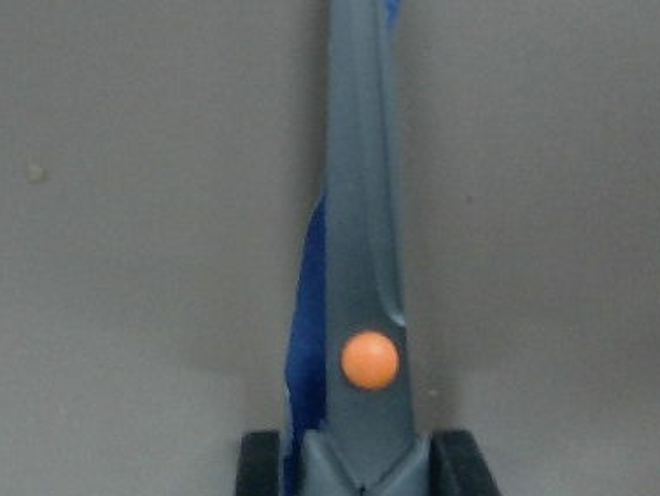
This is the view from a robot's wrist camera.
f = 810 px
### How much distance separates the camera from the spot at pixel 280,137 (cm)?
15.0 centimetres

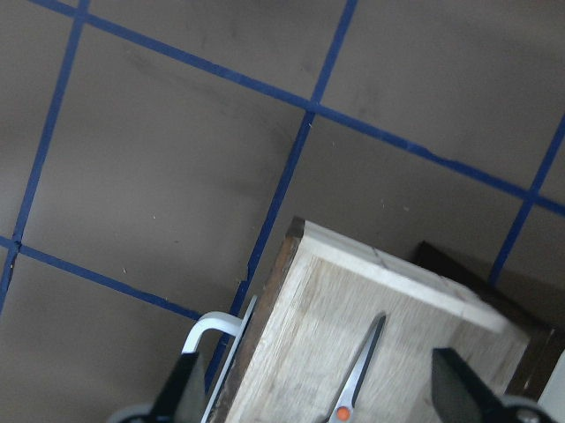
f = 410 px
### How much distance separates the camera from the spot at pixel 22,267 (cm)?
43.0 centimetres

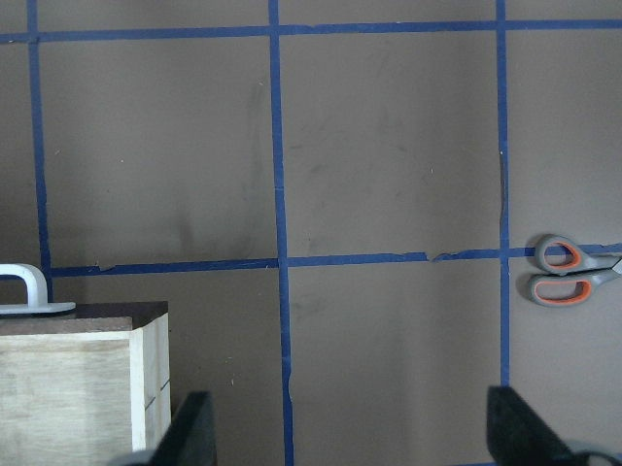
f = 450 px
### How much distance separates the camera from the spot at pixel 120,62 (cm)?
45.7 centimetres

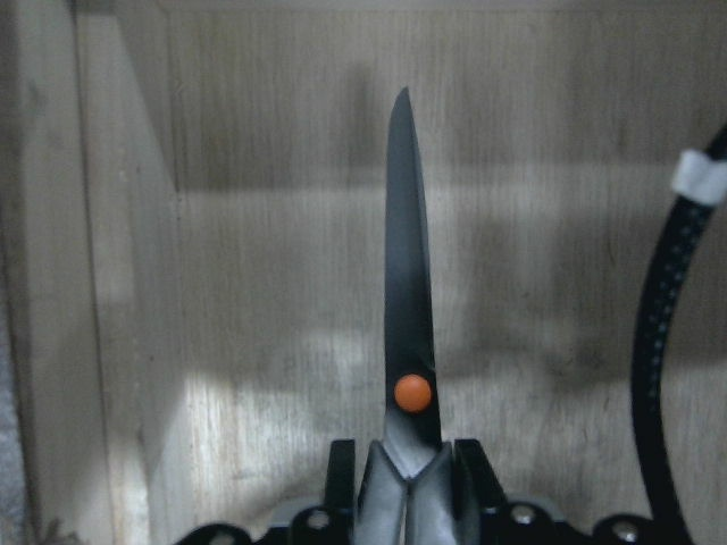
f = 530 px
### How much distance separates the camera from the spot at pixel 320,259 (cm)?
16.8 centimetres

